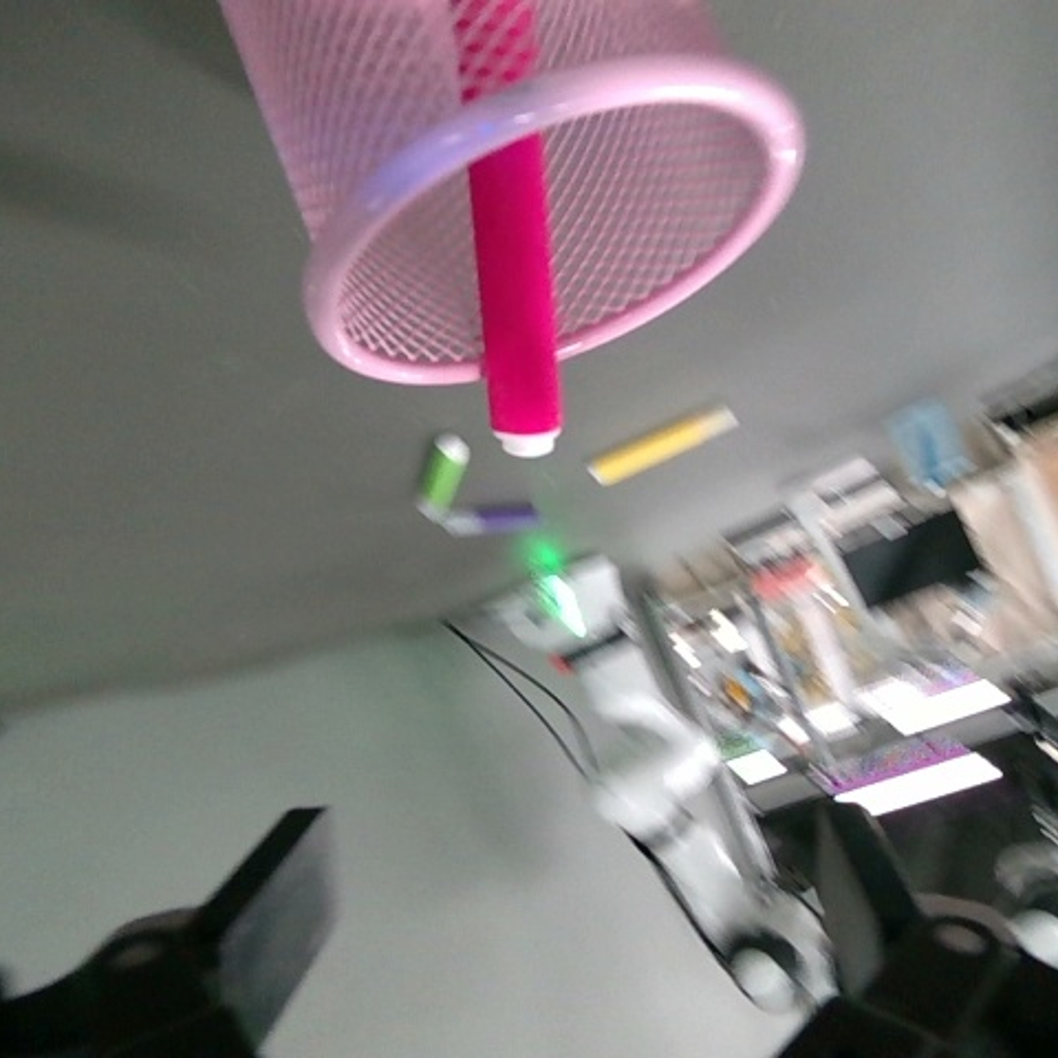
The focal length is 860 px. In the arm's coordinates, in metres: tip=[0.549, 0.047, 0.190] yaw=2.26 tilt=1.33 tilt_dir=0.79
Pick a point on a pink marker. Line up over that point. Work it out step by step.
Pink marker: pixel (519, 336)
Going straight down, the gripper lands at: (258, 34)
Offset right in the image ≈ 0.028 m
Offset up in the image ≈ 0.012 m (measured parallel to the ground, though from here the point appears below the landing spot)
Image right, in the arm's axes = (cos(yaw), sin(yaw)) = (cos(2.26), sin(2.26)) = (-0.636, 0.772)
Image up, in the arm's axes = (-sin(yaw), cos(yaw)) = (-0.772, -0.636)
Move = offset right × image right + offset up × image up = 0.028 × (-0.636, 0.772) + 0.012 × (-0.772, -0.636) = (-0.027, 0.014) m
Target = tip + move = (0.549, 0.047) + (-0.027, 0.014) = (0.522, 0.061) m
Length of the move = √((-0.027)² + 0.014²) = 0.030 m
Lined up already (within 0.02 m)? 0.030 ≥ 0.02, so no
